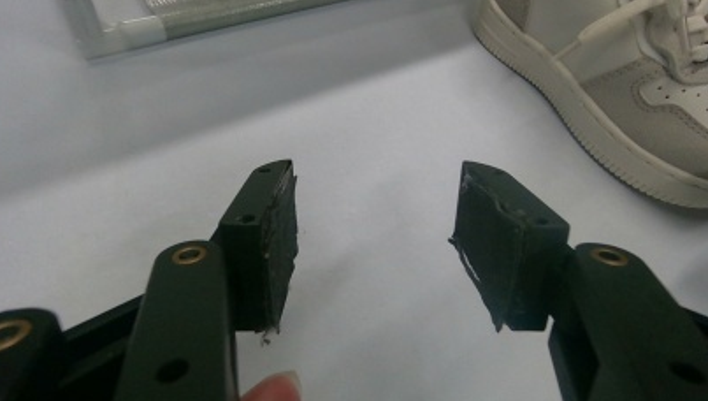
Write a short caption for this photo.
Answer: Open black gripper above a white surface
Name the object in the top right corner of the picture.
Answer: It is a pale lace-up sneaker.
quick check: the shoe at (629,83) or the surface at (166,226) closer to cam?
Answer: The surface at (166,226).
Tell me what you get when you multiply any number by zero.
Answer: Any number multiplied by zero gives zero.
Which one is deeper in the image, the surface at (556,180) or the surface at (450,340)?
Answer: The surface at (556,180).
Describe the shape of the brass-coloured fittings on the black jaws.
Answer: They are round, like small rings.
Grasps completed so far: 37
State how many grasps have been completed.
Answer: 37 grasps have been completed.
